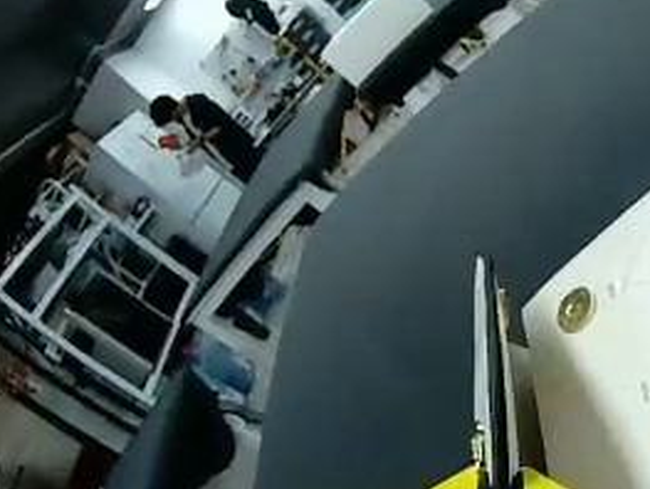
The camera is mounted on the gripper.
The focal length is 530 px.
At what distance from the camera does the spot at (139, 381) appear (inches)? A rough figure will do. The spot at (139, 381) sits about 130 in away.
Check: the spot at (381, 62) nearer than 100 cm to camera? No
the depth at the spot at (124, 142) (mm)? Looks like 5295 mm.
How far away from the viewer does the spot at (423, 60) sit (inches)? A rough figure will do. The camera is 56 in from the spot at (423, 60).
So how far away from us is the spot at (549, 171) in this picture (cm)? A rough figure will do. About 35 cm from the camera.
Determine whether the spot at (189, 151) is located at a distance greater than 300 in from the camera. No
